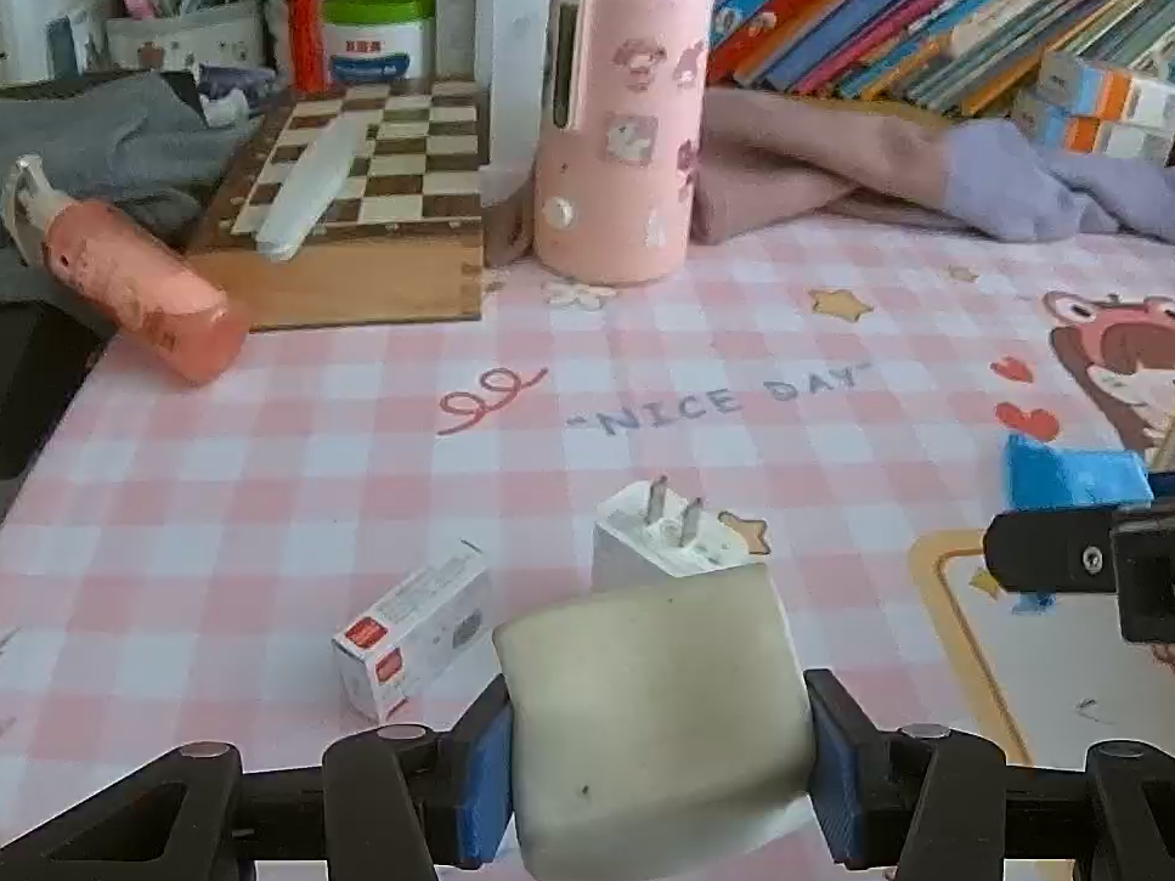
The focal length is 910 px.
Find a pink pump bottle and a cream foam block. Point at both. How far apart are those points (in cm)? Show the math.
Pink pump bottle: at (120, 272), depth ≈ 34.2 cm
Cream foam block: at (660, 721), depth ≈ 12.7 cm
Gap in the image plane ≈ 27.2 cm
Depth gap = 34.2 − 12.7 = 21.5 cm
Total distance = √(gap in the image plane² + depth gap²) = √(27.2² + 21.5²) = 34.7 cm
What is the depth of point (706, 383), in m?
0.41
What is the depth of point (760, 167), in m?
0.55
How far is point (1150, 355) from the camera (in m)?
0.49
